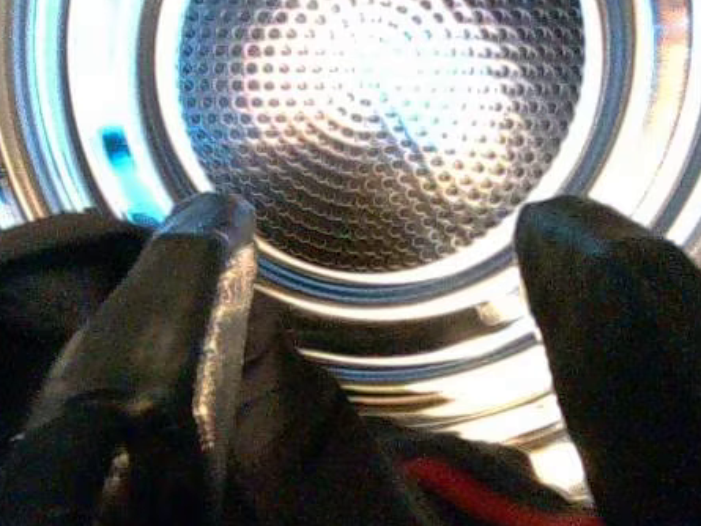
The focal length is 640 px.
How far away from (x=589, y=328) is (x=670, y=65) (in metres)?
0.46

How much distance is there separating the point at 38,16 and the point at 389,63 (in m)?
0.26

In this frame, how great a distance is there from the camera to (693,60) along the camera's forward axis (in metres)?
0.46

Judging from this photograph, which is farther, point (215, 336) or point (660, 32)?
point (660, 32)

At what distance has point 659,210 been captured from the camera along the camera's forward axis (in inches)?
19.23

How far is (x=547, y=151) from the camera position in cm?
50.5

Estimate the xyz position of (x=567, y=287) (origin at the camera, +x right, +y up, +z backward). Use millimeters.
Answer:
(28, -3, -85)

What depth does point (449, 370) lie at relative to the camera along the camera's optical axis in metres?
0.50

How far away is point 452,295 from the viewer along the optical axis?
0.53 metres

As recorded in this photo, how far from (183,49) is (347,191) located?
0.17 m

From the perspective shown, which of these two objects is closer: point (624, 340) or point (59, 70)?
point (624, 340)

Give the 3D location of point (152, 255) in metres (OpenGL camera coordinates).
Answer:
(-0.022, 0.001, -0.070)

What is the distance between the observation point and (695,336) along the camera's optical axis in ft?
0.21

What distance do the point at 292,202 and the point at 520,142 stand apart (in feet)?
0.61

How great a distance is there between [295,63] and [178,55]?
3.63 inches

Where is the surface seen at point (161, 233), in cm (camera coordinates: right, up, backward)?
(-2.3, 0.4, -7.5)

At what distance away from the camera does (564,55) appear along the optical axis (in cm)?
48.5

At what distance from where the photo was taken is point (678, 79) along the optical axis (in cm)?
46.8

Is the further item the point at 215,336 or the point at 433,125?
the point at 433,125

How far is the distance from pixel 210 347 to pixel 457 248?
47.1 centimetres

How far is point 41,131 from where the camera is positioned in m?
0.46
